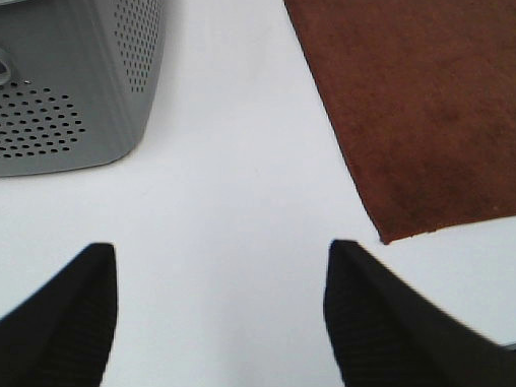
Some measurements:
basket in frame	yes
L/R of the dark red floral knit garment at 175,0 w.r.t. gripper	can't see any dark red floral knit garment
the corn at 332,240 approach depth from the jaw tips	not visible
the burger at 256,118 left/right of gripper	burger not found
